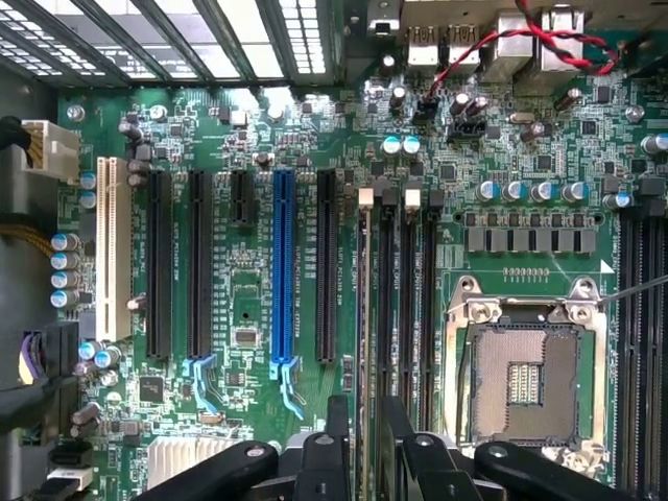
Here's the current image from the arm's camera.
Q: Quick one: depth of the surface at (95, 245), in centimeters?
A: 20.2 cm.
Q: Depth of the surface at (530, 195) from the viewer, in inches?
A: 7.7 in.
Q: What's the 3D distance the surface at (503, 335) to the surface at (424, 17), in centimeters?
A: 14.7 cm.
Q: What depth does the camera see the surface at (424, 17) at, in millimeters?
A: 173 mm.
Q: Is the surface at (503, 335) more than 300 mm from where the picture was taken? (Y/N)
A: N.
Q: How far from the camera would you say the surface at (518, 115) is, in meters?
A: 0.194 m.
